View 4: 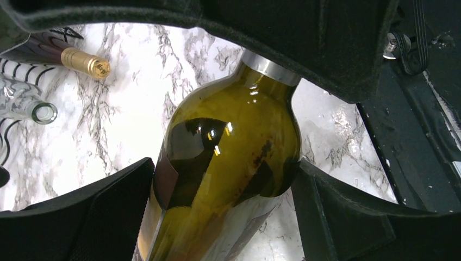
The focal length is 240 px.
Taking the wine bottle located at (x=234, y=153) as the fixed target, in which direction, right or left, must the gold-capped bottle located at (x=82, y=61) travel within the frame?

right

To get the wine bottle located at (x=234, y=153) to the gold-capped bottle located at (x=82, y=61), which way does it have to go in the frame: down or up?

up

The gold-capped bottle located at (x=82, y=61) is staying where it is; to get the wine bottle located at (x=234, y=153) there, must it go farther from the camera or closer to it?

farther

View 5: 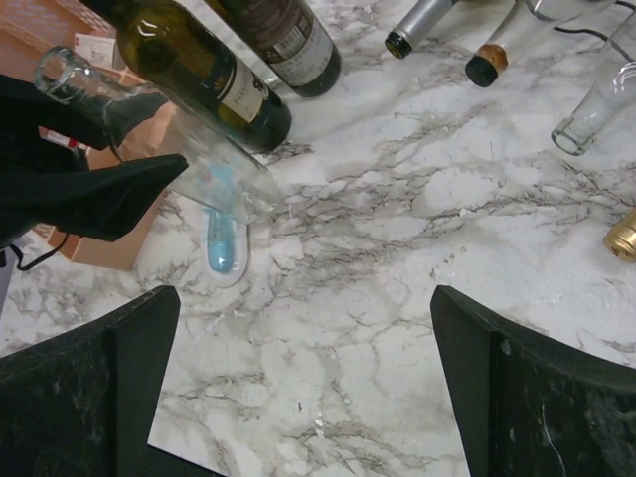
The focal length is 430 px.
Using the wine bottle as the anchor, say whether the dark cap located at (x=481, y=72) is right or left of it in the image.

right

